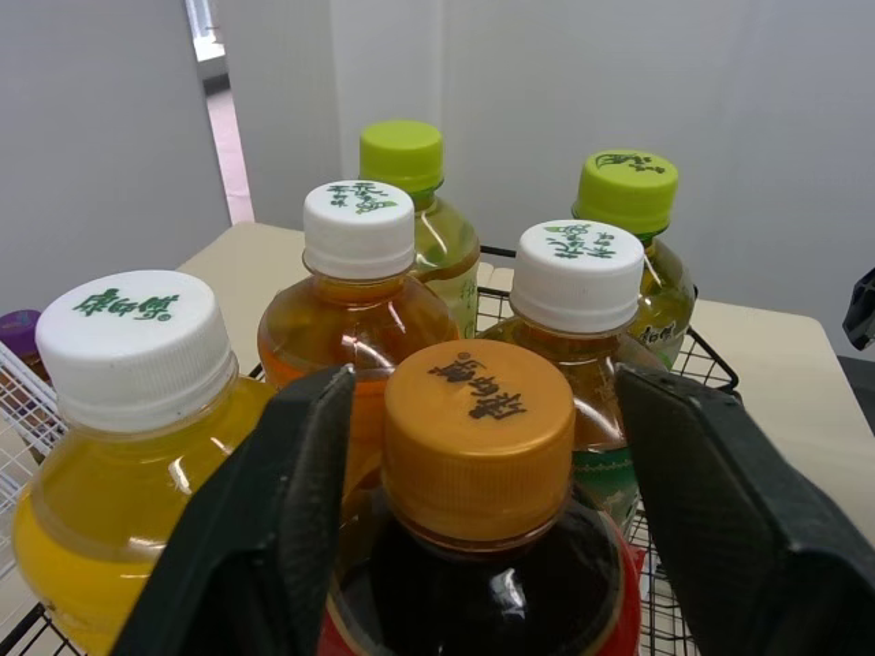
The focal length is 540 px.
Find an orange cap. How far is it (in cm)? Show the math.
Position in the image: (476, 436)
Endpoints: (384, 442), (571, 449)
Apparent size = √((571 − 384)² + (449 − 442)²) = 187 px
Actual size ≈ 2.8 cm
Distance from the camera = focal length × actual size / apparent size = 540 × 2.8 / 187 = 8.1 cm
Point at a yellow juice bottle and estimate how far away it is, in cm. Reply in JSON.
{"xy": [130, 450], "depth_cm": 10.3}
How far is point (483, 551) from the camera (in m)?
0.080
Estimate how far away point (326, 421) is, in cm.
8.2
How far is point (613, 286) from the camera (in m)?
0.123
